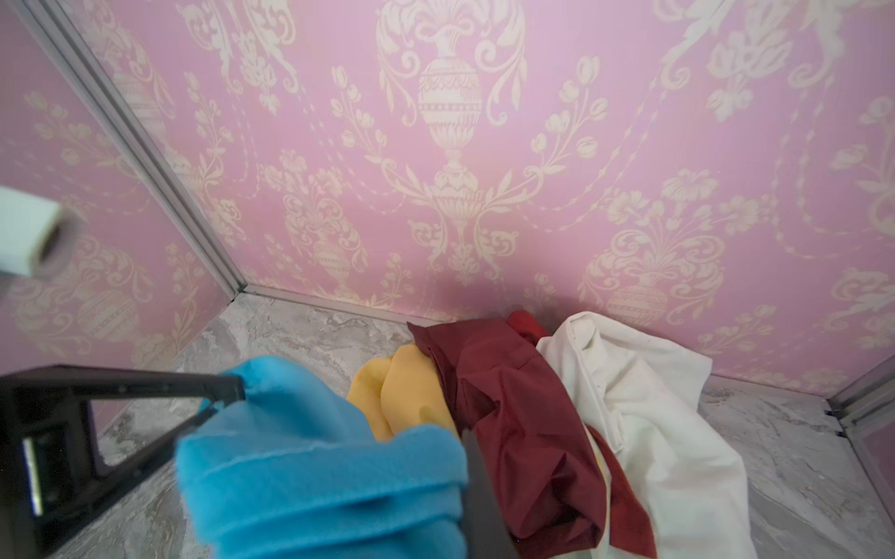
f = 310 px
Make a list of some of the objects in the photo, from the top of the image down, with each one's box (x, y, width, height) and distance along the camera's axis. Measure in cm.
dark red cloth: [506, 310, 45, 35], 49.4 cm
white cloth: [537, 312, 220, 247], 36.5 cm
dark red cloth: [408, 320, 199, 239], 29.2 cm
yellow cloth: [347, 344, 110, 97], 39.5 cm
dark red cloth: [587, 426, 70, 133], 30.8 cm

